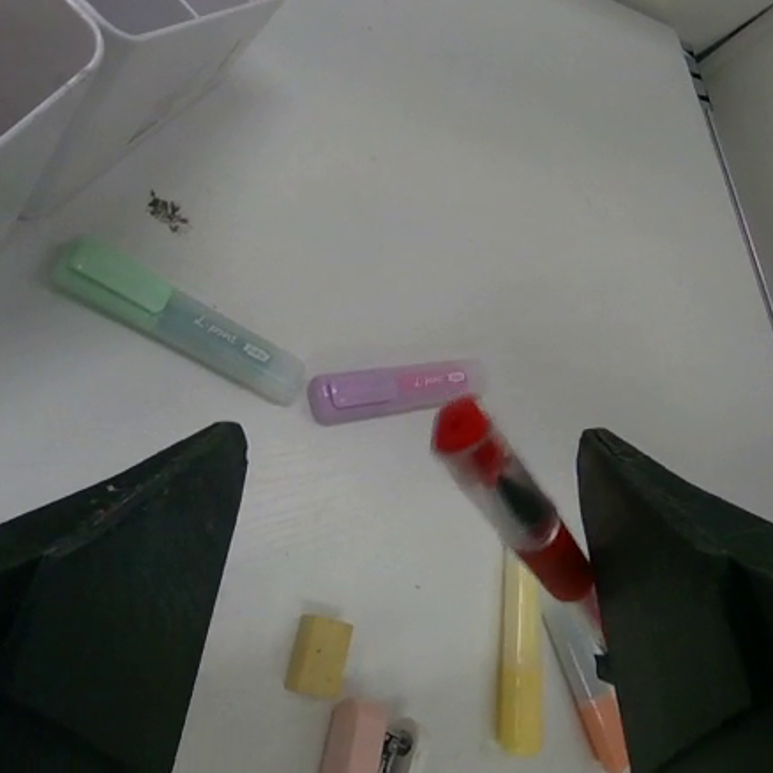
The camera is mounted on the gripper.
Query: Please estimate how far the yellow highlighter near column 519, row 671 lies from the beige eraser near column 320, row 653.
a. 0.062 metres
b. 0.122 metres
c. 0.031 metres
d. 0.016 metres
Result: b
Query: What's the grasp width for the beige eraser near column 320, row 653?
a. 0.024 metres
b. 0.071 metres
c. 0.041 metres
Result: a
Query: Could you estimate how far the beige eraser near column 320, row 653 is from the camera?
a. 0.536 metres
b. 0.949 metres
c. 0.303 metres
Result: c
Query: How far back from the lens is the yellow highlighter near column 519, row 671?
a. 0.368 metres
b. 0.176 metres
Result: a
